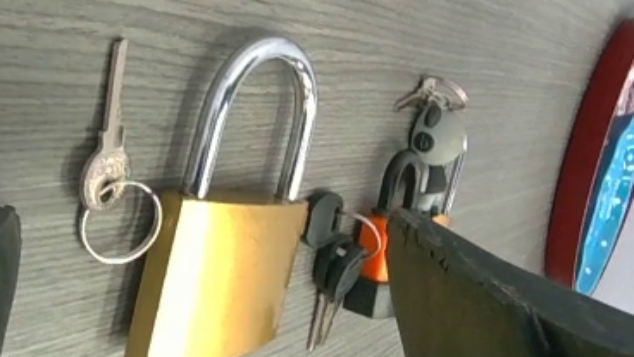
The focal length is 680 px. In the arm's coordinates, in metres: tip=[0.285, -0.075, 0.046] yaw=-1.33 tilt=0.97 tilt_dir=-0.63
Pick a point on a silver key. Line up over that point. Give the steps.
Silver key: at (107, 168)
Spot straight below the gripper: (103, 182)
Offset right in the picture ≈ 0.003 m
Offset up in the picture ≈ 0.003 m
Picture right, in the arm's axes = (cos(yaw), sin(yaw)) = (cos(-1.33), sin(-1.33)) = (0.238, -0.971)
Picture up, in the arm's axes = (-sin(yaw), cos(yaw)) = (0.971, 0.238)
Move = offset right × picture right + offset up × picture up = 0.003 × (0.238, -0.971) + 0.003 × (0.971, 0.238) = (0.004, -0.002) m
Target = tip + move = (0.285, -0.075) + (0.004, -0.002) = (0.289, -0.077) m
Length of the move = √(0.004² + (-0.002)²) = 0.004 m
Already lined up (within 0.02 m)? 0.004 < 0.02, so yes
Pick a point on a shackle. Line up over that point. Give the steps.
Shackle: at (264, 49)
Spot straight below the gripper: (103, 182)
Offset right in the picture ≈ 0.054 m
Offset up in the picture ≈ 0.028 m
Picture right, in the arm's axes = (cos(yaw), sin(yaw)) = (cos(-1.33), sin(-1.33)) = (0.238, -0.971)
Picture up, in the arm's axes = (-sin(yaw), cos(yaw)) = (0.971, 0.238)
Move = offset right × picture right + offset up × picture up = 0.054 × (0.238, -0.971) + 0.028 × (0.971, 0.238) = (0.040, -0.046) m
Target = tip + move = (0.285, -0.075) + (0.040, -0.046) = (0.325, -0.121) m
Length of the move = √(0.040² + (-0.046)²) = 0.061 m
Already lined up (within 0.02 m)? 0.061 ≥ 0.02, so no
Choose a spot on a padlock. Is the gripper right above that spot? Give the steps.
Padlock: at (219, 264)
Spot straight below the gripper: (103, 182)
Offset right in the picture ≈ 0.031 m
Offset up in the picture ≈ -0.031 m
Picture right, in the arm's axes = (cos(yaw), sin(yaw)) = (cos(-1.33), sin(-1.33)) = (0.238, -0.971)
Picture up, in the arm's axes = (-sin(yaw), cos(yaw)) = (0.971, 0.238)
Move = offset right × picture right + offset up × picture up = 0.031 × (0.238, -0.971) + (-0.031) × (0.971, 0.238) = (-0.023, -0.037) m
Target = tip + move = (0.285, -0.075) + (-0.023, -0.037) = (0.262, -0.112) m
Length of the move = √((-0.023)² + (-0.037)²) = 0.044 m
Lined up (within 0.02 m)? 0.044 ≥ 0.02, so no
